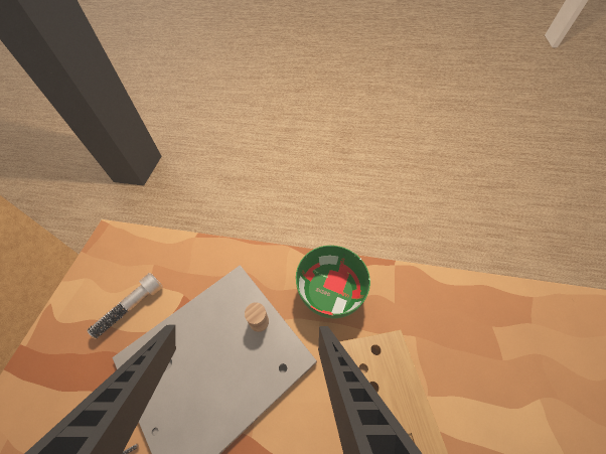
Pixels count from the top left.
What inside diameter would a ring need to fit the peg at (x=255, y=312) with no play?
About 3 cm.
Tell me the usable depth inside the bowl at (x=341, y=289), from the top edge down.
About 5 cm.
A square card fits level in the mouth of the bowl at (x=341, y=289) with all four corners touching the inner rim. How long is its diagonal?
About 10 cm.
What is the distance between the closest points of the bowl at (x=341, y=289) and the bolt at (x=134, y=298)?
About 21 cm.
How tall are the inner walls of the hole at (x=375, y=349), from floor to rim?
About 2 cm.
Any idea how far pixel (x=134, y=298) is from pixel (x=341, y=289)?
About 31 cm.
